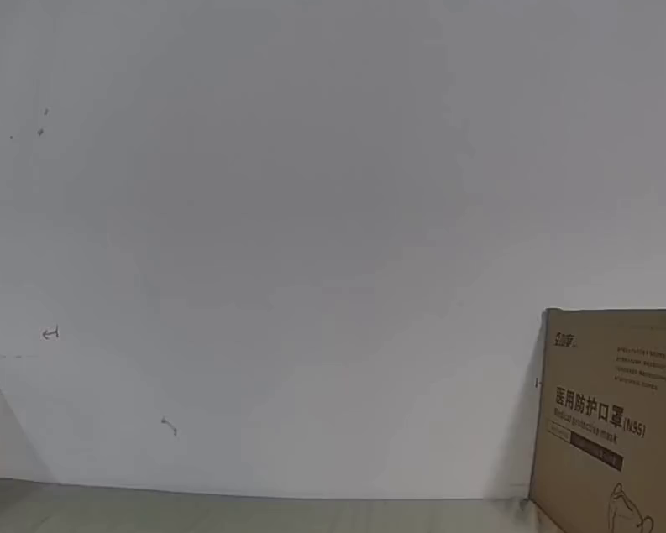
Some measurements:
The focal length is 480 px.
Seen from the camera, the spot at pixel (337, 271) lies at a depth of 1127 mm.
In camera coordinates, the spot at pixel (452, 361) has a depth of 1110 mm.
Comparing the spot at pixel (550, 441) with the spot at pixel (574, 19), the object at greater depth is the spot at pixel (574, 19).
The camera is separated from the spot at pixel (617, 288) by 1133 mm.
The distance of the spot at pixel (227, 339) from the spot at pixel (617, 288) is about 1015 mm.
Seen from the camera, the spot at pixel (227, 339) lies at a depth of 1106 mm.
